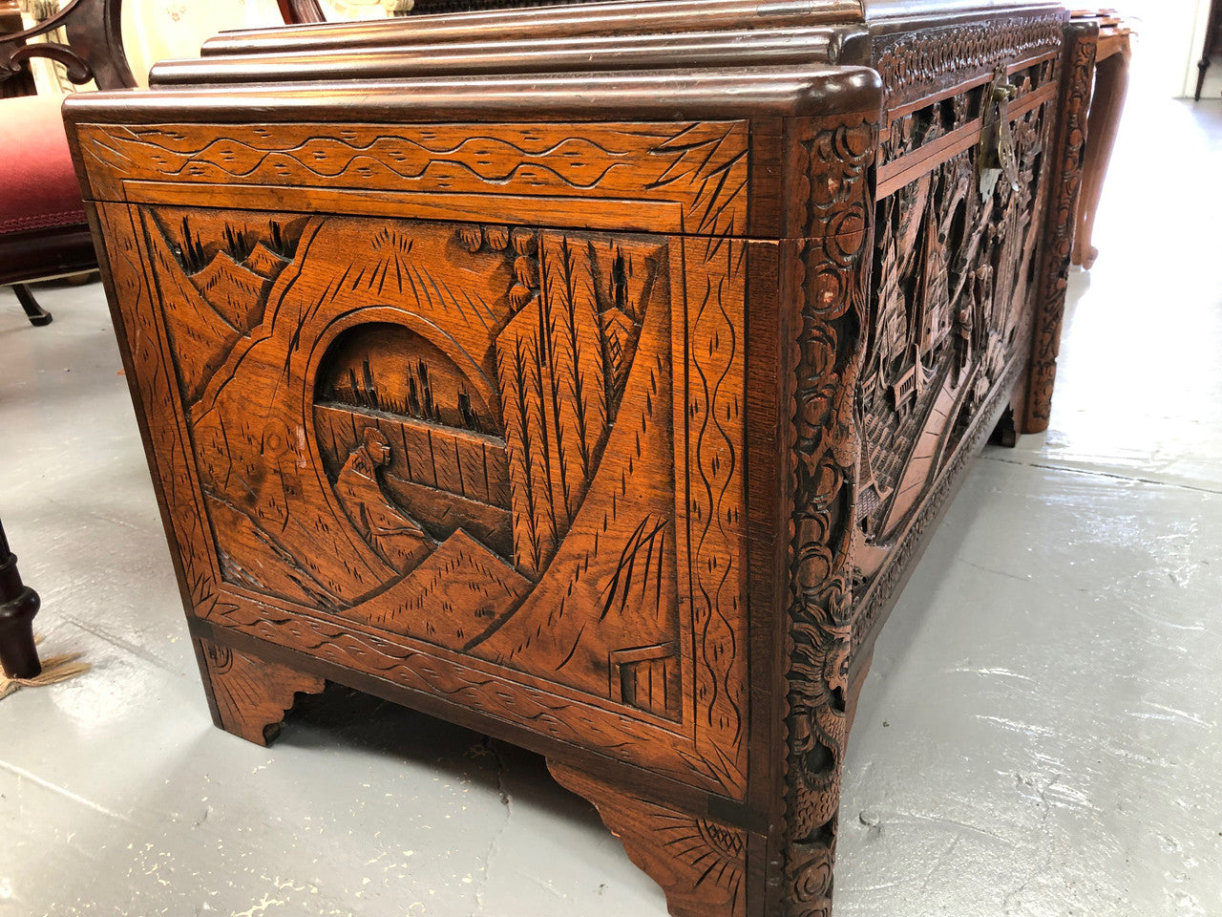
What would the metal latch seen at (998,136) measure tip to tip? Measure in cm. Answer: That's around 12.1 centimeters.
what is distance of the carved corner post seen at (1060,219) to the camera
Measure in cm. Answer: Around 178.3 centimeters.
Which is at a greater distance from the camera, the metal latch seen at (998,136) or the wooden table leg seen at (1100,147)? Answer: The wooden table leg is further.
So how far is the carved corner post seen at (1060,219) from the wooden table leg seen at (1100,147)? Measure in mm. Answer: Estimated: 972 millimeters.
